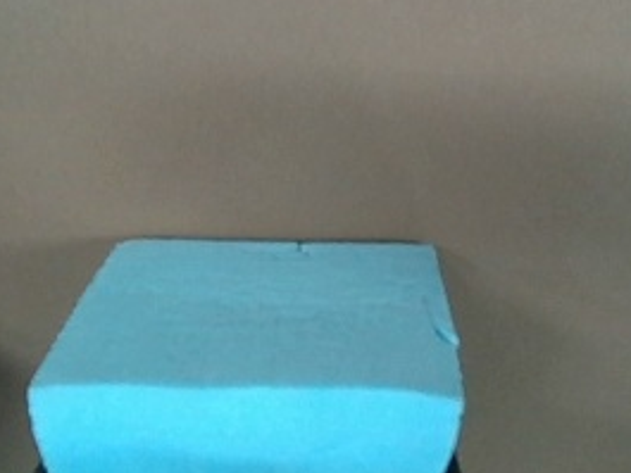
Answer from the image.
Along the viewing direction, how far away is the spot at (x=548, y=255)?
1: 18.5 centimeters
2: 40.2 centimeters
1
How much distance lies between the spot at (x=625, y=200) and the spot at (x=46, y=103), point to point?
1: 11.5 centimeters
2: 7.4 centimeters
1
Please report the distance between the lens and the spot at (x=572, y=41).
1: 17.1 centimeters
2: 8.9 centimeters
1
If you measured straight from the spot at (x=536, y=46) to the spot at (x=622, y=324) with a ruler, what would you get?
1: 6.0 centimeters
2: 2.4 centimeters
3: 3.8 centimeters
1
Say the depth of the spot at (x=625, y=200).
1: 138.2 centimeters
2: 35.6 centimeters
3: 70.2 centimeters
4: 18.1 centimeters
4
